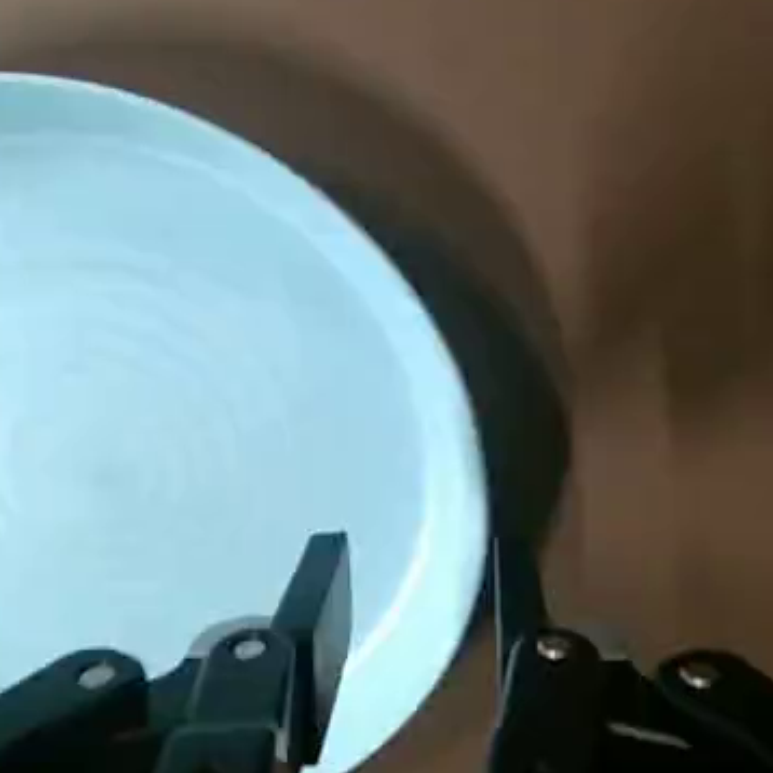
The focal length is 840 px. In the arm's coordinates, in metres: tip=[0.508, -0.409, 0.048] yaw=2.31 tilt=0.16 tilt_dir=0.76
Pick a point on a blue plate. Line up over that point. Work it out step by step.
Blue plate: pixel (104, 387)
Spot straight below the gripper: (433, 475)
Error right in the image ≈ -0.075 m
Error up in the image ≈ 0.020 m
Image right, in the arm's axes = (cos(yaw), sin(yaw)) = (cos(2.31), sin(2.31)) = (-0.674, 0.739)
Image up, in the arm's axes = (-sin(yaw), cos(yaw)) = (-0.739, -0.674)
Move = error right · image right + error up · image up = -0.075 · (-0.674, 0.739) + 0.020 · (-0.739, -0.674) = (0.036, -0.069) m
New position = tip + move = (0.508, -0.409) + (0.036, -0.069) = (0.544, -0.478) m
Length of the move = √(0.036² + (-0.069)²) = 0.078 m
Lined up before moving (within 0.02 m)? 0.078 ≥ 0.02, so no
